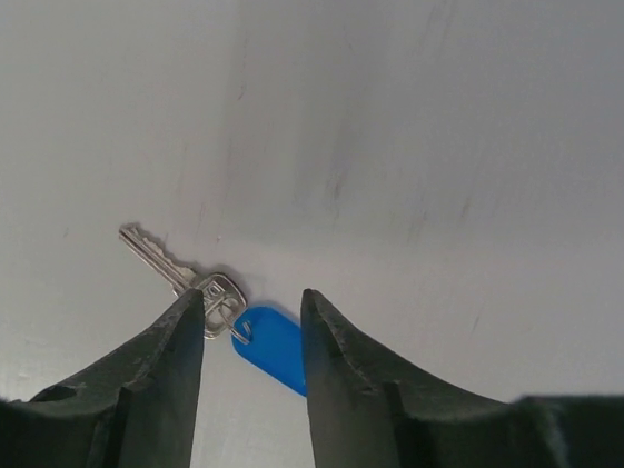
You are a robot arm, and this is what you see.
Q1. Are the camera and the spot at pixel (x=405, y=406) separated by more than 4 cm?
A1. yes

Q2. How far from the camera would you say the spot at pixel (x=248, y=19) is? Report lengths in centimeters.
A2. 15.9 cm

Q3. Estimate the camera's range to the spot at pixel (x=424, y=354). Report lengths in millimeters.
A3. 197 mm

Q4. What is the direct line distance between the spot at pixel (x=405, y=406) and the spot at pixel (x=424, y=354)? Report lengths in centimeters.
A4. 13.5 cm

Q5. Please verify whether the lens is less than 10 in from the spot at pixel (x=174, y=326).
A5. yes

